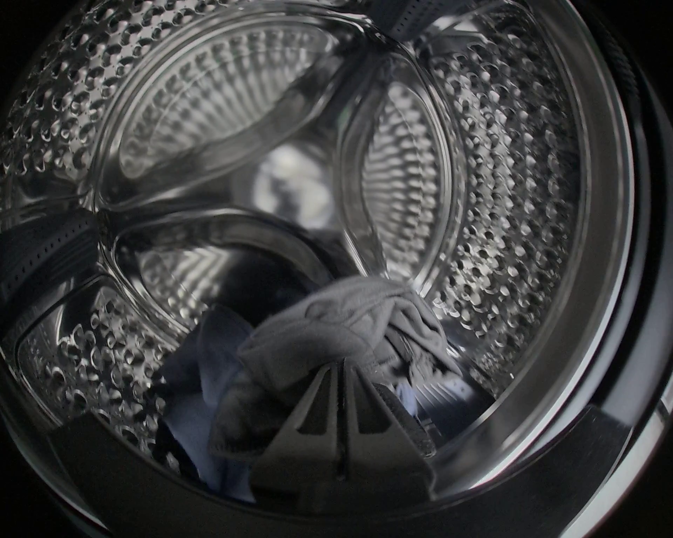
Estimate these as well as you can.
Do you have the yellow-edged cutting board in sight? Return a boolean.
False
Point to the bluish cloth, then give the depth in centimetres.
[192, 363], 11.7 cm
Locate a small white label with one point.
Not in view
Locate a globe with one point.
Globe not found
